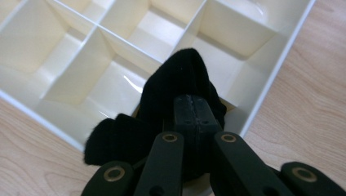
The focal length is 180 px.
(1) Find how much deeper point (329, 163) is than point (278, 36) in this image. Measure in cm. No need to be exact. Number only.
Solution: 4
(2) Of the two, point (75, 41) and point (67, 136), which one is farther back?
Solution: point (75, 41)
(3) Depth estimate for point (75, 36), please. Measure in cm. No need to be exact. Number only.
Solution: 17
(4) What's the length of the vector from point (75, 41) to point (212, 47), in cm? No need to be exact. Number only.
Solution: 14
